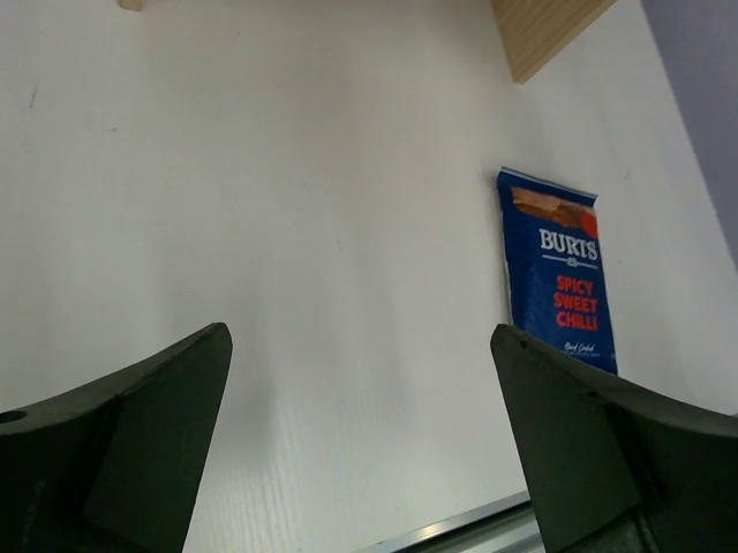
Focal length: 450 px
Input: How deep is the bag at x=549, y=221 relative to the fingertips, in the gripper's pointing direction?
Output: Roughly 23.5 centimeters.
Input: lateral offset of the bag at x=549, y=221 from the gripper fingers?
Output: Right 16.8 centimeters.
